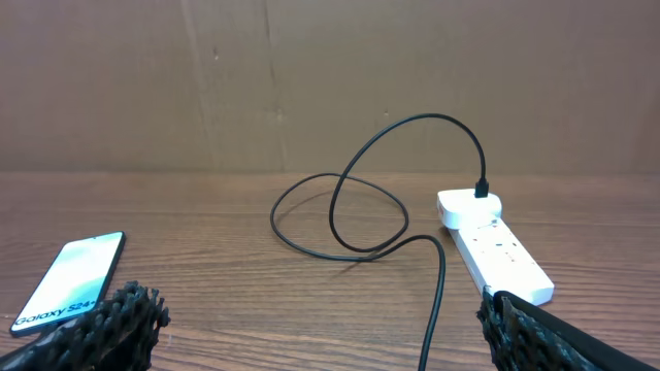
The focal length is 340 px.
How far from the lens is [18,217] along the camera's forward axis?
1.795 feet

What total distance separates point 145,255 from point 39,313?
0.12 meters

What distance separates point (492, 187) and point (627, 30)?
28.5 centimetres

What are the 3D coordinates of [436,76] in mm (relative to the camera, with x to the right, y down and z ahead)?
(178, -175, 542)

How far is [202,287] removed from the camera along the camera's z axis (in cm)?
37.3

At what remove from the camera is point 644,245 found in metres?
0.39

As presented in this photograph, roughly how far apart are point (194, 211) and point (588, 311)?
512mm

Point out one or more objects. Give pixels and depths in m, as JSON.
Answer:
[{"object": "plain cardboard wall", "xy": [308, 71], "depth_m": 0.569}]

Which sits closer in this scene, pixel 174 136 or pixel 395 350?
pixel 395 350

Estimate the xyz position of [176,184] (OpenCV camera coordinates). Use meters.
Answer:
(-0.284, 0.002, 0.631)

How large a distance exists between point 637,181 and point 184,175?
0.80 metres

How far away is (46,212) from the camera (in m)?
0.56

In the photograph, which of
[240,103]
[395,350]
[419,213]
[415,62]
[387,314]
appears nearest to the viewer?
[395,350]

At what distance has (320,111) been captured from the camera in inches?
23.48

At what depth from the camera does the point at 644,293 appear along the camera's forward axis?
328 mm

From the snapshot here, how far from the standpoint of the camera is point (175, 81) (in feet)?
2.01

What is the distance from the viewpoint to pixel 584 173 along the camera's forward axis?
571mm

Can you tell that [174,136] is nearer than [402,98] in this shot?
No
